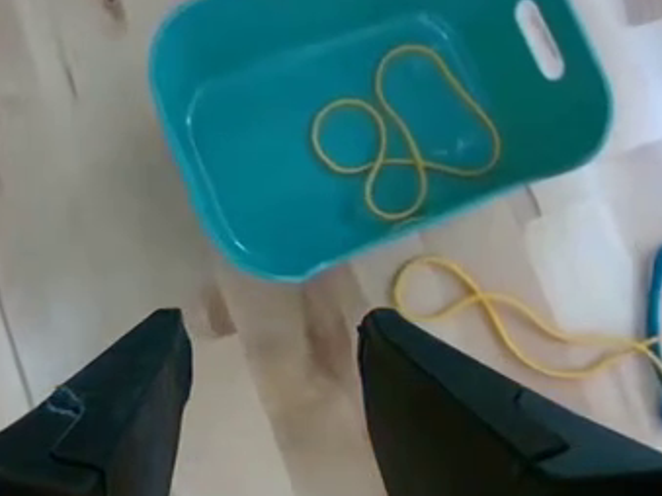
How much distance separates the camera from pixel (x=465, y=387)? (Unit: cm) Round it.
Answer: around 8 cm
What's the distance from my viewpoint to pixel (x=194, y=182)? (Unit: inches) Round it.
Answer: around 8 in
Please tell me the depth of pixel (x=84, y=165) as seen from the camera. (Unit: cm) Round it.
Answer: around 25 cm
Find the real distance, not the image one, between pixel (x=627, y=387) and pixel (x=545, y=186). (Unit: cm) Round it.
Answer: around 9 cm
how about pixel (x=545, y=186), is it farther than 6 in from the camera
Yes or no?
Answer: yes
